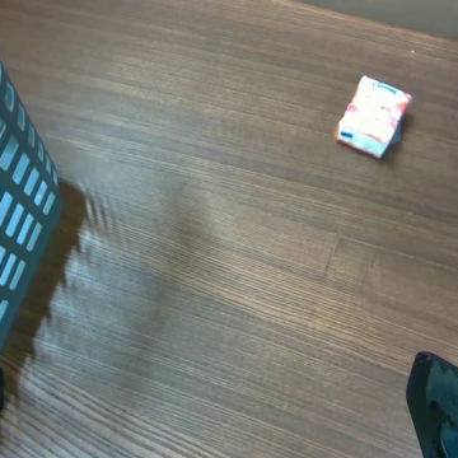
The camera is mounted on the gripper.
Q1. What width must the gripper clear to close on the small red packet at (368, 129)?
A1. 5.3 centimeters

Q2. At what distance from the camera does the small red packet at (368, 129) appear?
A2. 40.7 centimeters

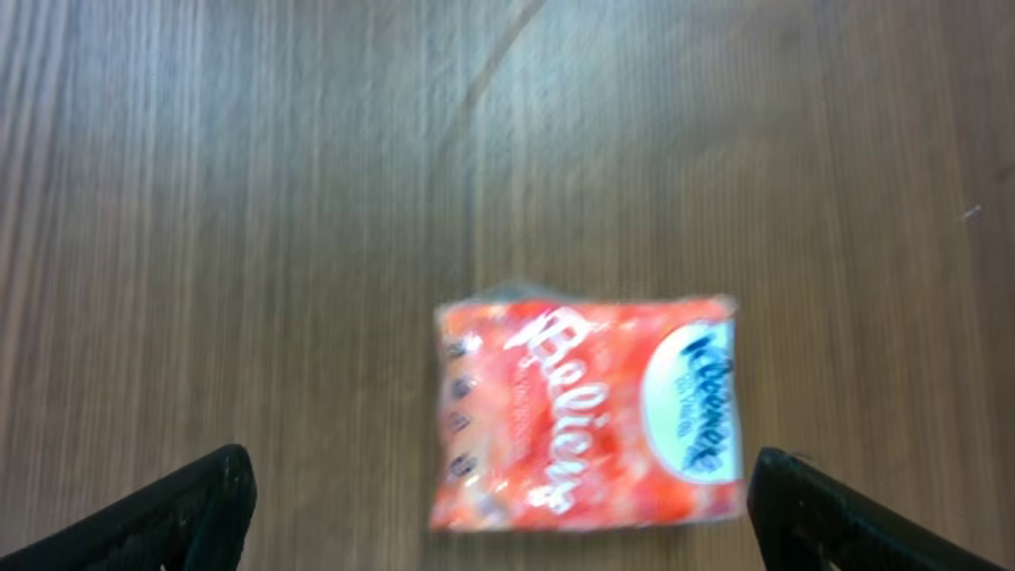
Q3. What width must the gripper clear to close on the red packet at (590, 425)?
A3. 6.5 centimeters

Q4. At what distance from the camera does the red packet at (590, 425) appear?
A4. 11.0 centimeters

